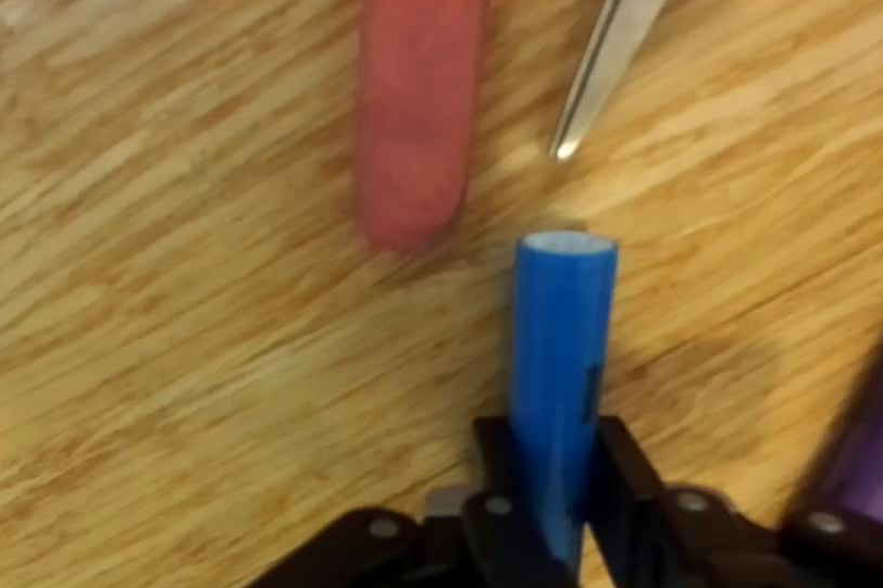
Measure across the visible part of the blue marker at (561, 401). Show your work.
True size ≈ 1.6 cm
Opposite edges: (512, 397), (597, 405)
Apparent size = sqrt((597 - 512)^2 + (405 - 397)^2) = 85 px
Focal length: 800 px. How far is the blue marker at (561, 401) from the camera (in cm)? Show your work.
Depth = focal length * true size / apparent size = 800 * 1.6 / 85 = 15.1 cm
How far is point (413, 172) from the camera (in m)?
0.15
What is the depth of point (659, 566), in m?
0.13
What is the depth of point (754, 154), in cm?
15.6
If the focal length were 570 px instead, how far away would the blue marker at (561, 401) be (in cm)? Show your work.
Depth = focal length * true size / apparent size = 570 * 1.6 / 85 = 10.7 cm
